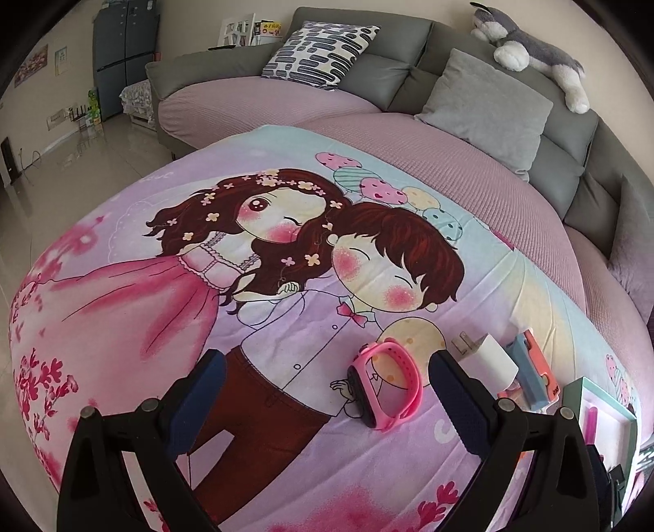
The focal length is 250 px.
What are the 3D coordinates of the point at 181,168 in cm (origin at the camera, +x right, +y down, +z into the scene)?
(-19.2, -15.0, 26.9)

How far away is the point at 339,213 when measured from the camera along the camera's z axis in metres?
0.25

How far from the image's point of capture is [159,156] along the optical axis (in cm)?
129.0

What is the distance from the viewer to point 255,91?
24.65 inches

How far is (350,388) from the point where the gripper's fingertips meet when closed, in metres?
0.05

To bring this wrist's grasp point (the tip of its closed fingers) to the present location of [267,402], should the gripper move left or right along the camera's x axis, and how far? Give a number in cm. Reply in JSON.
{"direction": "left", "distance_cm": 3.7}

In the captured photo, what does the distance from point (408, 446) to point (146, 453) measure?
0.16 metres

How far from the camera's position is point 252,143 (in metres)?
0.33

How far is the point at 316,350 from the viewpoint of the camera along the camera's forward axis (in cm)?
17.3

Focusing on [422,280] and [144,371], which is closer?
[144,371]

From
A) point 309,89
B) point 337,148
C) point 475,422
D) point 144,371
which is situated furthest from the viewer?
point 309,89

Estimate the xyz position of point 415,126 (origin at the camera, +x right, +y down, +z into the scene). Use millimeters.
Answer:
(244, -424, 562)

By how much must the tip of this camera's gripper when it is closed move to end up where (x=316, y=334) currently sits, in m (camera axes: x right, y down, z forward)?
(-0.007, 0.004, 0.050)

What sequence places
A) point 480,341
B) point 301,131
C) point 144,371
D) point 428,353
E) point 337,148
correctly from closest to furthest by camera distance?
point 144,371 < point 480,341 < point 428,353 < point 337,148 < point 301,131

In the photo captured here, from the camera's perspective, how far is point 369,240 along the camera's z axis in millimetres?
237

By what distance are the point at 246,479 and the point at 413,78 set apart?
44.95 inches

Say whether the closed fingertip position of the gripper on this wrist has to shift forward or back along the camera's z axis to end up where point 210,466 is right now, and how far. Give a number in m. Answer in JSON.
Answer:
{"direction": "back", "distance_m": 0.020}

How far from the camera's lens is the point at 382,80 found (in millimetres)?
727

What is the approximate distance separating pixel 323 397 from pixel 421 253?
0.17 meters

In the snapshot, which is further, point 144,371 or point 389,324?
point 389,324

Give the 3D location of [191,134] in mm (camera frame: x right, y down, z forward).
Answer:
(-458, -500, 658)

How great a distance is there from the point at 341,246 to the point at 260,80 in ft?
3.16

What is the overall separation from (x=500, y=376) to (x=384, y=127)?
1.887 ft

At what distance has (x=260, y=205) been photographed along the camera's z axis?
0.790 feet

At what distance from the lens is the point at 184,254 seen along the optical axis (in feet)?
0.65

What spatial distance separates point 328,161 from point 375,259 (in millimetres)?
177

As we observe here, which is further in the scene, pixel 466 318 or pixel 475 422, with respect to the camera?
pixel 466 318
